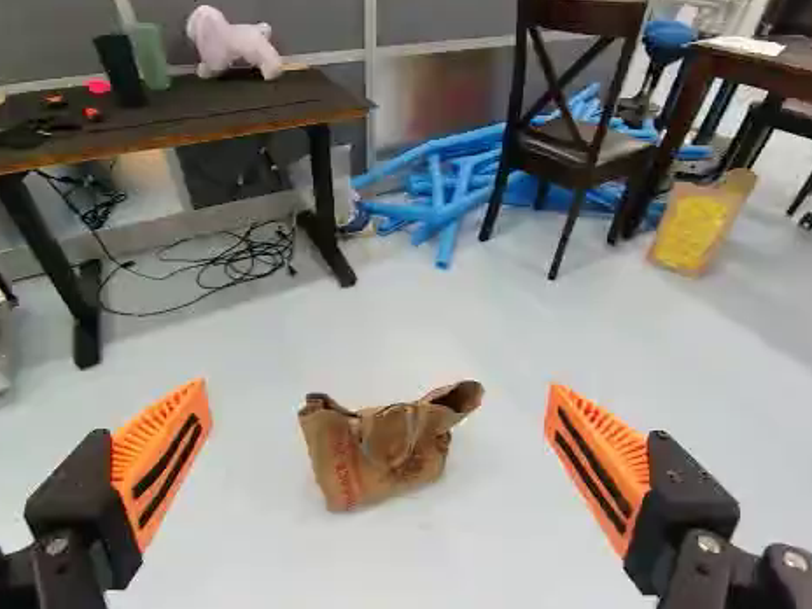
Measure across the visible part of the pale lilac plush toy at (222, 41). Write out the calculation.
Physical span ~ 23.8 cm
Edges: (192, 41), (269, 43)
Span in the image = sqrt((269 - 192)**2 + (43 - 41)**2) = 77 px
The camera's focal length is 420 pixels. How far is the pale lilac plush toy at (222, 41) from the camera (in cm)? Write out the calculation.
Depth = focal length * physical span / span in the image = 420 * 23.8 / 77 = 129.8 cm
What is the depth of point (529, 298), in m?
1.547
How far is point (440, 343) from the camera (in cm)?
136.9
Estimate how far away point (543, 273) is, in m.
1.654
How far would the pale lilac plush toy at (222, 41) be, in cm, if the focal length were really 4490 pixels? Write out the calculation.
Depth = focal length * physical span / span in the image = 4490 * 23.8 / 77 = 1387.8 cm
